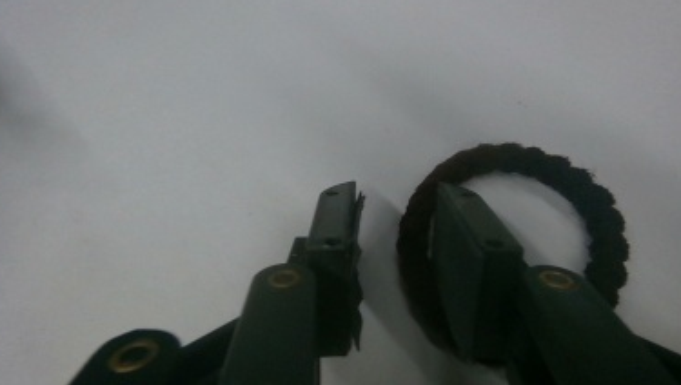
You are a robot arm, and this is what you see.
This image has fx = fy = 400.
Estimate depth: the spot at <295, 35>. ~15.2cm
For this image, determine the depth of the spot at <402, 9>. ~14.8cm
quick q: the spot at <454, 153> under 28cm from the cam? yes
Kindly provide the distance between the spot at <362, 246> and the spot at <454, 153>. ~4.1cm
